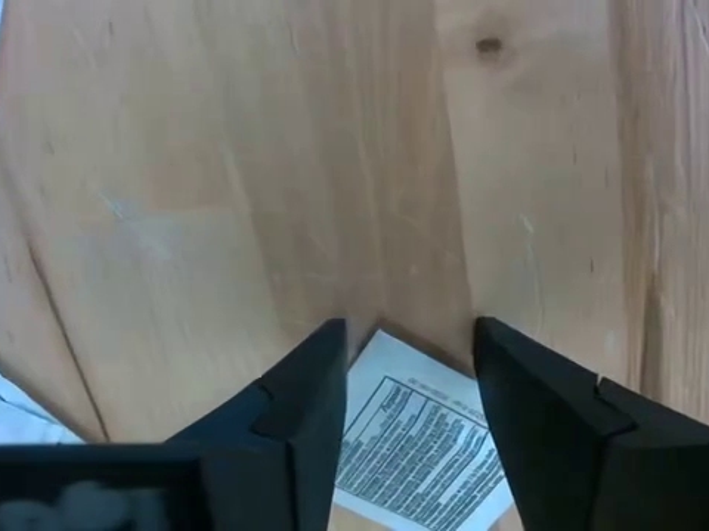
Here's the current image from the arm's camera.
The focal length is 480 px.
The camera is separated from the surface at column 470, row 491 by 11.7cm.
In camera coordinates, the printed packet @ column 415, row 434 has a depth of 11.1cm.
From the look of it, the surface at column 421, row 142 is 8.8cm from the camera.
